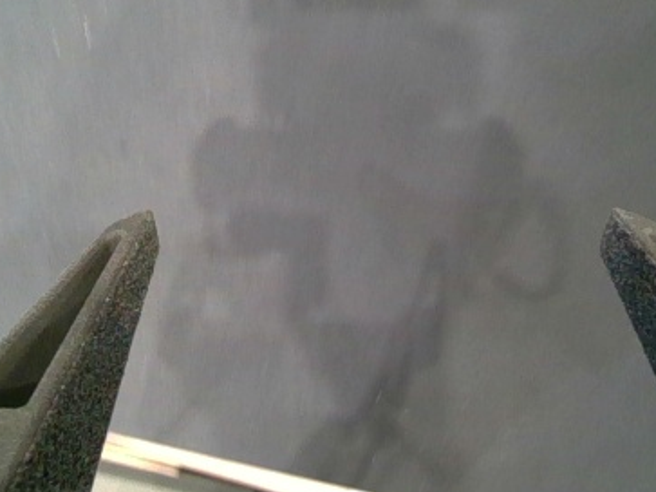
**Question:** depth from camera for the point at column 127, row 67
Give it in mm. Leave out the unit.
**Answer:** 220

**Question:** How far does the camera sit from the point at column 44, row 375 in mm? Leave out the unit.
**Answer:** 81

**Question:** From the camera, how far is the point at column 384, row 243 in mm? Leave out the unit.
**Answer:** 251

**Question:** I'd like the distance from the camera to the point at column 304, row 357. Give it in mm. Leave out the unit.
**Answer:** 279

